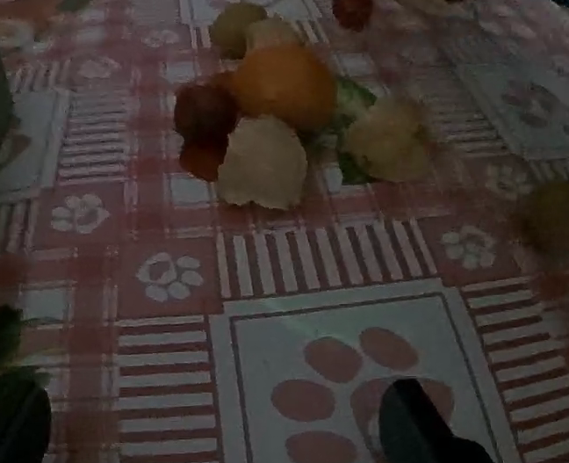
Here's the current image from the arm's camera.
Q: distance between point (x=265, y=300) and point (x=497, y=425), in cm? 7.5
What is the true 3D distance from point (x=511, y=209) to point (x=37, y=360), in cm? 16.4
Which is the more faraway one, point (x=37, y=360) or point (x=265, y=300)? point (x=265, y=300)
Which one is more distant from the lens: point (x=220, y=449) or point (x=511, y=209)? point (x=511, y=209)
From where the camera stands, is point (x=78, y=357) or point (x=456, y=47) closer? point (x=78, y=357)
